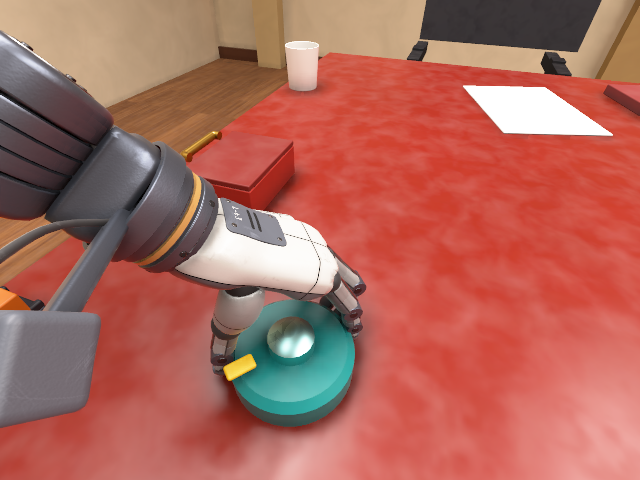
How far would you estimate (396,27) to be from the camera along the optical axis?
317.4cm

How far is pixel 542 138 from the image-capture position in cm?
61.0

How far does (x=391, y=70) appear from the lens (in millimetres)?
924

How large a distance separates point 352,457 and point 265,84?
3.457m

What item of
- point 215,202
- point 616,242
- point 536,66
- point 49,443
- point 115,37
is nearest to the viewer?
point 215,202

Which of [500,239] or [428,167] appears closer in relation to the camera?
[500,239]

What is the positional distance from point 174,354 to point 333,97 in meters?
0.653

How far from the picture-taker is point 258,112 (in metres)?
0.689

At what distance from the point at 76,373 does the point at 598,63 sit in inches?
156.47

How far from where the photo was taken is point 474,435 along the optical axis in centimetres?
24.1

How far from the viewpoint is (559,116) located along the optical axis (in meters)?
0.679

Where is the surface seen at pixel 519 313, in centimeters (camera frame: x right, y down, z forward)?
(19.1, 7.1, 32.1)

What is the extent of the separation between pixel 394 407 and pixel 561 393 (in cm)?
13.4

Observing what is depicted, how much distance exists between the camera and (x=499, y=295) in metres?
0.337

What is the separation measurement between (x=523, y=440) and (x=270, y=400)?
0.599 feet

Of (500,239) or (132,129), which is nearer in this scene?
(500,239)

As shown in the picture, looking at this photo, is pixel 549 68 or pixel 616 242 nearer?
pixel 616 242

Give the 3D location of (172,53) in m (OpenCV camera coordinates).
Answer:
(-1.431, -1.810, 3.248)

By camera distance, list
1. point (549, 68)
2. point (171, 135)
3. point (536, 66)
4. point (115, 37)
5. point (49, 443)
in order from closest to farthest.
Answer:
point (49, 443) < point (549, 68) < point (171, 135) < point (115, 37) < point (536, 66)

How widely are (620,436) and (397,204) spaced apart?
0.305 metres

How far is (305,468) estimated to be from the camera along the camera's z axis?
22.5 cm

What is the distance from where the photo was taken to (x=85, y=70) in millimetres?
2512

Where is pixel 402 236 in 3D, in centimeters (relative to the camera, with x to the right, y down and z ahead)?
(9.9, -0.4, 40.3)
